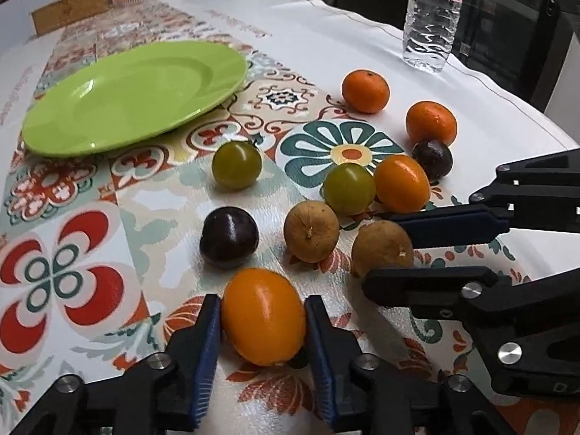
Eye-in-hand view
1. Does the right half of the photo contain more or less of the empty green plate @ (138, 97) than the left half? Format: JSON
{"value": "less"}
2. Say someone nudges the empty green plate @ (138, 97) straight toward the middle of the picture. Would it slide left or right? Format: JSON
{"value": "right"}
